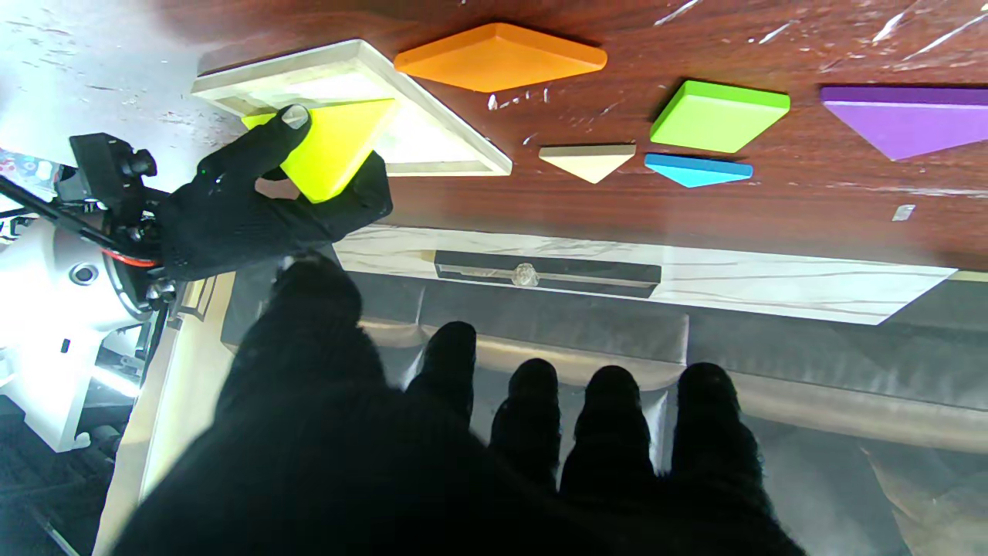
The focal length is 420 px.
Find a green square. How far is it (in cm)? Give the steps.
Location: (715, 116)
Edge pixels: (663, 110), (770, 125)
Apparent size = sqrt((770 - 663)**2 + (125 - 110)**2) = 108 px
Actual size ~ 5.0 cm
Depth = focal length * actual size / apparent size = 420 * 5.0 / 108 = 19.4 cm
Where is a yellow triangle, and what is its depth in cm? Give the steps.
Location: (320, 167)
Edge pixels: (311, 122), (365, 159)
Apparent size = sqrt((365 - 311)**2 + (159 - 122)**2) = 65 px
Actual size ~ 4.0 cm
Depth = focal length * actual size / apparent size = 420 * 4.0 / 65 = 25.8 cm
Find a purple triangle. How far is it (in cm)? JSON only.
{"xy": [914, 120], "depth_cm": 18.1}
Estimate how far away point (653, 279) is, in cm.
57.8
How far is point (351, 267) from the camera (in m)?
0.791
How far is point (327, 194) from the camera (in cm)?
26.0
